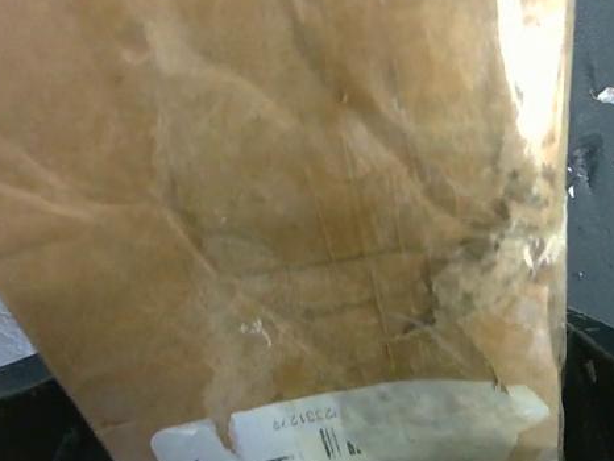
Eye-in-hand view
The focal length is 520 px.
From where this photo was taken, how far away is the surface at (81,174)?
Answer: 66 millimetres.
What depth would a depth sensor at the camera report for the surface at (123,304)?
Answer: 73 millimetres.
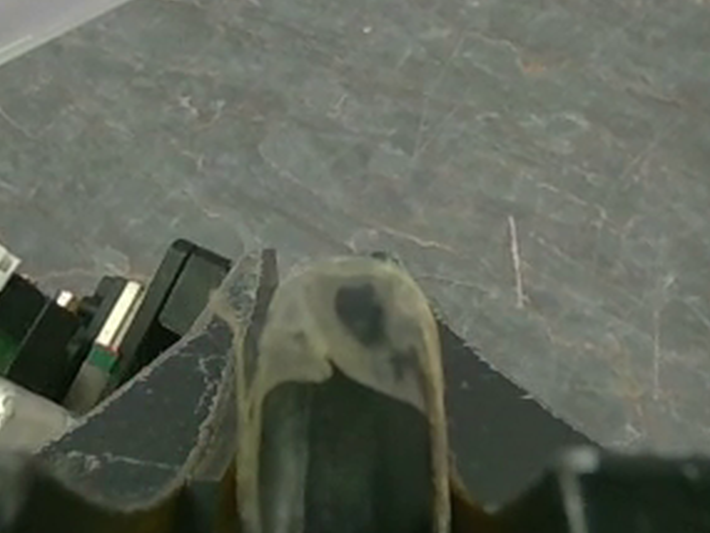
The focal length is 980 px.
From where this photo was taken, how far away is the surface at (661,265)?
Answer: 587 millimetres.
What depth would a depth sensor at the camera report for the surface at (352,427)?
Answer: 82 millimetres.
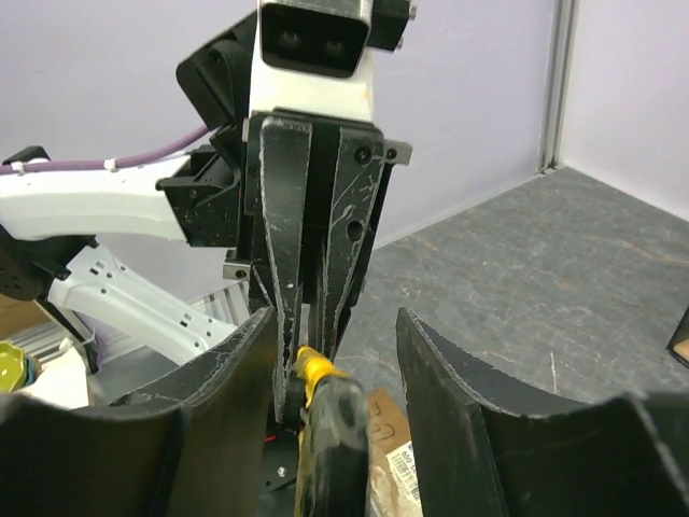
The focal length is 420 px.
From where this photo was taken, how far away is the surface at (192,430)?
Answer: 69 millimetres.
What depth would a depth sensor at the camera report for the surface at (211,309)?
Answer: 782 millimetres.
